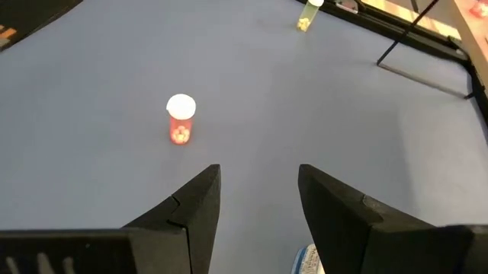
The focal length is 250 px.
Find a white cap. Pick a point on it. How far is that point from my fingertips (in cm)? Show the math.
Where the fingertips would meet: pixel (266, 177), depth ≈ 10.9 cm
White cap: pixel (181, 105), depth ≈ 24.4 cm
Ahead = object depth - fingertip depth = 24.4 - 10.9 = 13.5 cm
Right of the fingertips ≈ -6.9 cm
Down from the fingertips ≈ -4.8 cm
Distance = √(ahead² + right² + down²) = √(13.5² + (-6.9)² + (-4.8)²) = 15.9 cm
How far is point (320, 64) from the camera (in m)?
0.436
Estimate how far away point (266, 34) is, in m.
0.445
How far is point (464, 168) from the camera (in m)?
0.380
